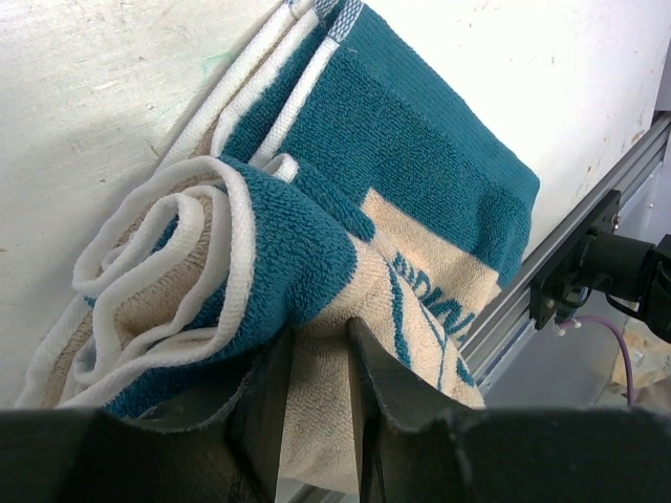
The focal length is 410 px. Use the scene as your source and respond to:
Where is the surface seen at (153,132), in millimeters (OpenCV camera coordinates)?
(-59, -38, 127)

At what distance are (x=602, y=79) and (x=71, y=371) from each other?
1.454 feet

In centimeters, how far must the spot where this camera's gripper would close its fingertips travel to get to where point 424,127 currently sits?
8.8

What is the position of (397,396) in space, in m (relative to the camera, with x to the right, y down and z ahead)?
(0.011, 0.027, 0.079)

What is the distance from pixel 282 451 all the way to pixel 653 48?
55.3 centimetres

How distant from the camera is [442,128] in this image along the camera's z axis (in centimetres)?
17.0

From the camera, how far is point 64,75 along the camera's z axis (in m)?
0.108

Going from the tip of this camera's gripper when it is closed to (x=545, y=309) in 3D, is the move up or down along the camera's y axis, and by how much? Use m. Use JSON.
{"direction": "down", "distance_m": 0.032}

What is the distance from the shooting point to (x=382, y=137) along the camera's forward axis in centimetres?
16.0

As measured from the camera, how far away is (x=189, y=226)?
0.096m

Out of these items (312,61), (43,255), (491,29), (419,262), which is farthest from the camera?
(491,29)

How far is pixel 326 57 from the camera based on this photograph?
0.453ft

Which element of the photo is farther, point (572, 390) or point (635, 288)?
point (572, 390)

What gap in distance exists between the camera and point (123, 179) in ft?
0.410

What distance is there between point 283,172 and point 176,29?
53 millimetres

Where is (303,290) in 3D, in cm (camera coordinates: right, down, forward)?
(-1.1, 1.0, 11.2)

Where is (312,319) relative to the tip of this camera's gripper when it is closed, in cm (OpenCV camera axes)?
(-0.1, -0.5, -2.4)

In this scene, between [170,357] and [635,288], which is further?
[635,288]

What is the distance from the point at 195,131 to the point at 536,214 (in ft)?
1.014

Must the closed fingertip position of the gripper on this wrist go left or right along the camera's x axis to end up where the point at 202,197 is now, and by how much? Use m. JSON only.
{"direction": "left", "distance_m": 0.027}

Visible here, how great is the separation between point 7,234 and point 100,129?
0.124ft

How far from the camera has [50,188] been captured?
0.113 metres

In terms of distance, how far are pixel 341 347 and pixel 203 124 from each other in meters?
0.087

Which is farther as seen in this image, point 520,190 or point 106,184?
point 520,190

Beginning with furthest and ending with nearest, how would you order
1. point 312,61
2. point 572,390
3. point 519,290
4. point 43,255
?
point 572,390
point 519,290
point 312,61
point 43,255

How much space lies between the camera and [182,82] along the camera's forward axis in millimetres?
128

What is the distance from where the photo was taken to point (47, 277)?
0.119 m
